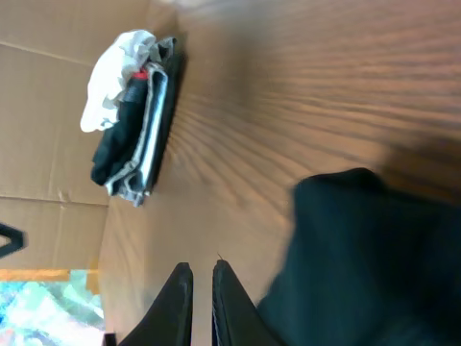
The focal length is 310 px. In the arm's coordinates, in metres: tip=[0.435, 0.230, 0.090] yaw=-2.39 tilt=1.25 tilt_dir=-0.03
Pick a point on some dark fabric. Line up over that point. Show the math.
Dark fabric: at (394, 277)
Going straight down, the gripper lands at: (320, 283)
Error right in the image ≈ 0.023 m
Error up in the image ≈ 0.002 m
Image right, in the arm's axes = (cos(yaw), sin(yaw)) = (cos(-2.39), sin(-2.39)) = (-0.731, -0.683)
Image up, in the arm's axes = (-sin(yaw), cos(yaw)) = (0.683, -0.731)
Move = error right × image right + error up × image up = 0.023 × (-0.731, -0.683) + 0.002 × (0.683, -0.731) = (-0.015, -0.017) m
New position = tip + move = (0.435, 0.230) + (-0.015, -0.017) = (0.420, 0.213) m
Distance to move = √((-0.015)² + (-0.017)²) = 0.023 m
Lined up before moving (within 0.02 m)? 0.023 ≥ 0.02, so no
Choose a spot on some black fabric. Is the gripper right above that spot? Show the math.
Black fabric: at (121, 135)
Going straight down, the gripper lands at: (320, 283)
Error right in the image ≈ -0.375 m
Error up in the image ≈ 0.204 m
Image right, in the arm's axes = (cos(yaw), sin(yaw)) = (cos(-2.39), sin(-2.39)) = (-0.731, -0.683)
Image up, in the arm's axes = (-sin(yaw), cos(yaw)) = (0.683, -0.731)
Move = error right × image right + error up × image up = -0.375 × (-0.731, -0.683) + 0.204 × (0.683, -0.731) = (0.413, 0.107) m
New position = tip + move = (0.435, 0.230) + (0.413, 0.107) = (0.848, 0.337) m
Distance to move = √(0.413² + 0.107²) = 0.427 m
Lined up (within 0.02 m)? 0.427 ≥ 0.02, so no
